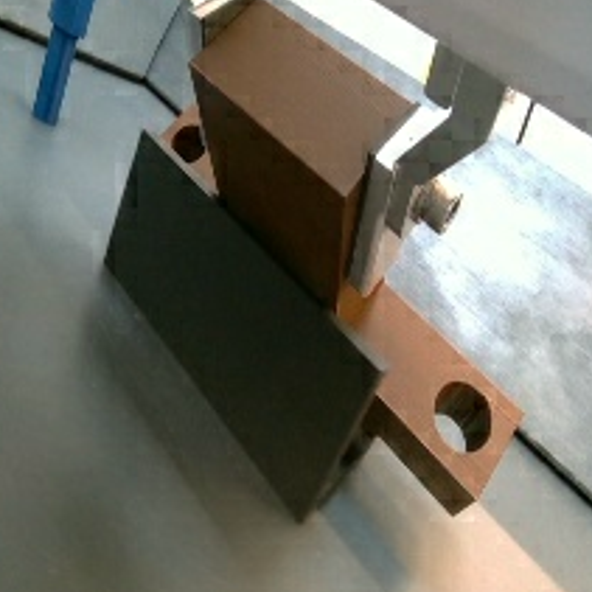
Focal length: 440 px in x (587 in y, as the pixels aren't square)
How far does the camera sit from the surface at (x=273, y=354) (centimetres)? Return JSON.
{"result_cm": 14.6}
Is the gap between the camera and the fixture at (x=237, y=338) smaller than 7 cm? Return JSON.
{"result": false}
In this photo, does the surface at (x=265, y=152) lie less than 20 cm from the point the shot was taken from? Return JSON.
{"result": true}
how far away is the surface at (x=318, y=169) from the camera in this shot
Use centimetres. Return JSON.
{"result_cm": 10.7}
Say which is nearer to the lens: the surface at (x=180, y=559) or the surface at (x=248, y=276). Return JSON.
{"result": "surface at (x=180, y=559)"}
